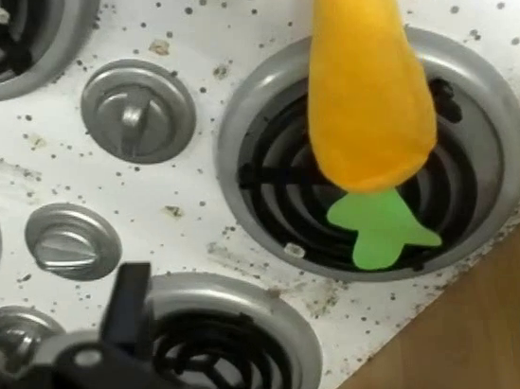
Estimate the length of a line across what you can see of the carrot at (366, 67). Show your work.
Actual size ≈ 3.9 cm
Endpoints: (309, 71), (421, 64)
Size in pixels = √((421 − 309)² + (71 − 64)²) = 112 px
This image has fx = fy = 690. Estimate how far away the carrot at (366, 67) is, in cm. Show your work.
Depth = focal length × actual size / size in pixels = 690 × 3.9 / 112 = 24.0 cm
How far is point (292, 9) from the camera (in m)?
0.272
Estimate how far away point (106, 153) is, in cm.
33.0
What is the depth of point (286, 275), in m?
0.359
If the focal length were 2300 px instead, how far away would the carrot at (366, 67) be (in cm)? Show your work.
Depth = focal length × actual size / size in pixels = 2300 × 3.9 / 112 = 80.1 cm
